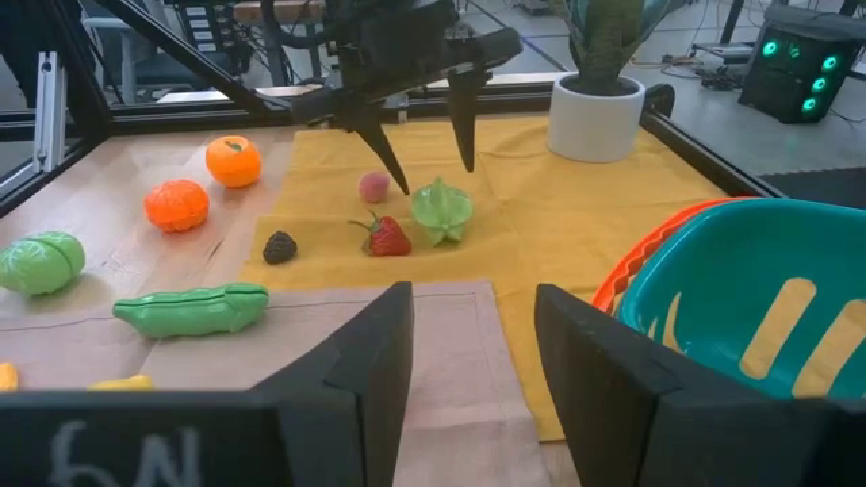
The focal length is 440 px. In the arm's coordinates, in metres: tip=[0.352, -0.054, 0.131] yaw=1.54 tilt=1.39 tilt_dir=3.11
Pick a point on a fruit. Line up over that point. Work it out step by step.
Fruit: at (386, 242)
Where the gripper would land: below the picture
Offset right in the picture ≈ -0.048 m
Offset up in the picture ≈ 0.219 m
Picture right, in the arm's axes = (cos(yaw), sin(yaw)) = (cos(1.54), sin(1.54)) = (0.031, 1.000)
Picture up, in the arm's axes = (-sin(yaw), cos(yaw)) = (-1.000, 0.031)
Move = offset right × picture right + offset up × picture up = -0.048 × (0.031, 1.000) + 0.219 × (-1.000, 0.031) = (-0.220, -0.041) m
New position = tip + move = (0.352, -0.054) + (-0.220, -0.041) = (0.132, -0.095) m
Length of the move = √((-0.220)² + (-0.041)²) = 0.224 m
Lined up before moving (within 0.02 m)? 0.224 ≥ 0.02, so no
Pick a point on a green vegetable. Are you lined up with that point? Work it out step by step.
Green vegetable: at (199, 311)
Where the gripper would land: below the picture
Offset right in the picture ≈ -0.161 m
Offset up in the picture ≈ 0.135 m
Picture right, in the arm's axes = (cos(yaw), sin(yaw)) = (cos(1.54), sin(1.54)) = (0.031, 1.000)
Picture up, in the arm's axes = (-sin(yaw), cos(yaw)) = (-1.000, 0.031)
Move = offset right × picture right + offset up × picture up = -0.161 × (0.031, 1.000) + 0.135 × (-1.000, 0.031) = (-0.140, -0.157) m
New position = tip + move = (0.352, -0.054) + (-0.140, -0.157) = (0.212, -0.211) m
Length of the move = √((-0.140)² + (-0.157)²) = 0.210 m
Lined up (within 0.02 m)? 0.210 ≥ 0.02, so no
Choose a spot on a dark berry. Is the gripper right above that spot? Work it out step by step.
Dark berry: at (280, 248)
Where the gripper would land: below the picture
Offset right in the picture ≈ -0.133 m
Offset up in the picture ≈ 0.218 m
Picture right, in the arm's axes = (cos(yaw), sin(yaw)) = (cos(1.54), sin(1.54)) = (0.031, 1.000)
Picture up, in the arm's axes = (-sin(yaw), cos(yaw)) = (-1.000, 0.031)
Move = offset right × picture right + offset up × picture up = -0.133 × (0.031, 1.000) + 0.218 × (-1.000, 0.031) = (-0.222, -0.126) m
New position = tip + move = (0.352, -0.054) + (-0.222, -0.126) = (0.130, -0.180) m
Length of the move = √((-0.222)² + (-0.126)²) = 0.255 m
Lined up (within 0.02 m)? 0.255 ≥ 0.02, so no
